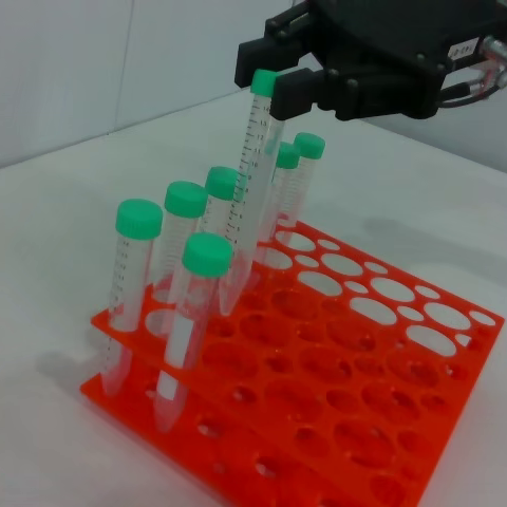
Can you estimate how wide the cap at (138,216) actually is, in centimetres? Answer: 2.0cm
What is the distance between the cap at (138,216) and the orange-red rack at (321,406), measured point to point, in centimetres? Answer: 12.2cm
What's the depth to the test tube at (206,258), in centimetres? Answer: 26.8cm
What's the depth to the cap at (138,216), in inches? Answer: 11.2in
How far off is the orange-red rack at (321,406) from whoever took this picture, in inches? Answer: 11.8in
